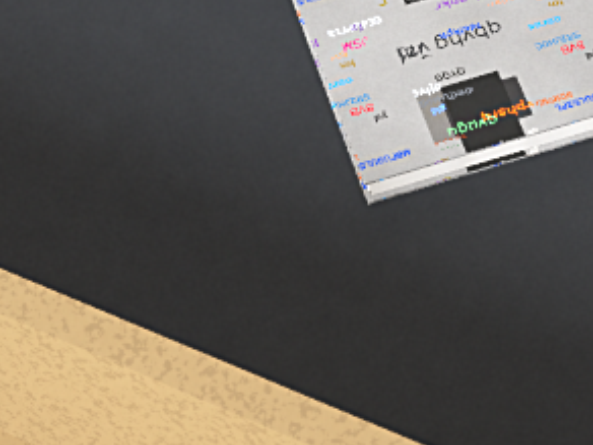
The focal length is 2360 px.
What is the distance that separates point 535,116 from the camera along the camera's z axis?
2.187ft

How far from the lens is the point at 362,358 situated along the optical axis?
641 mm

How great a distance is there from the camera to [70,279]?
2.183ft

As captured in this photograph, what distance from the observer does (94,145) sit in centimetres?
69.1

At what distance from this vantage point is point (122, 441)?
599 mm

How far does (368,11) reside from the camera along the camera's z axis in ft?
2.279

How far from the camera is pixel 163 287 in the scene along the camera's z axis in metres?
0.661
